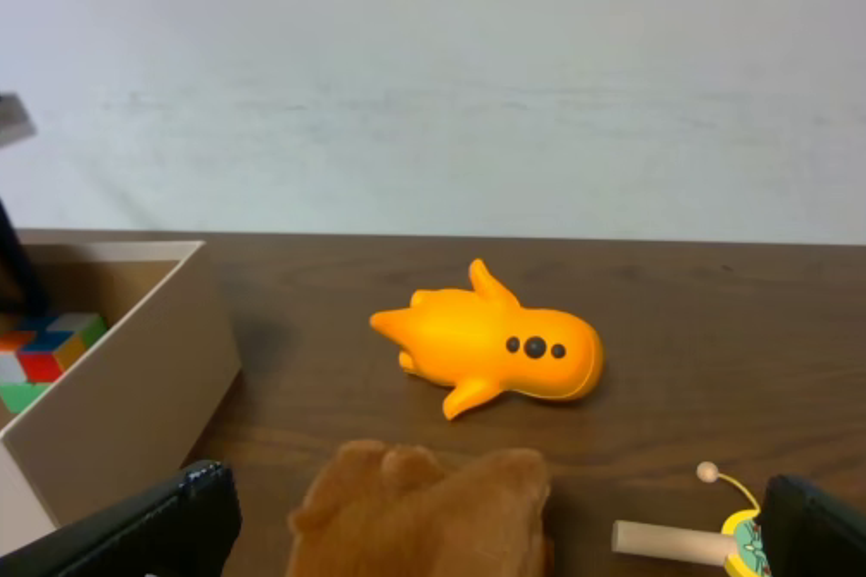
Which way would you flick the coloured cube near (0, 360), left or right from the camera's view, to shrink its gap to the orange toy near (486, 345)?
Right
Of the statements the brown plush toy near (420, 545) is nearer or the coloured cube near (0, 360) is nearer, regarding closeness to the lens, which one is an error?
The coloured cube is nearer
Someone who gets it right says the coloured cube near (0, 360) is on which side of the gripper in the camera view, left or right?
Left
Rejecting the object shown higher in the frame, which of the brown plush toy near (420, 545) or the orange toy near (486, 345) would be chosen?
The brown plush toy
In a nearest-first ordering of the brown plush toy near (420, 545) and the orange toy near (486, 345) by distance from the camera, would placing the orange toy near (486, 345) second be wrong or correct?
Correct
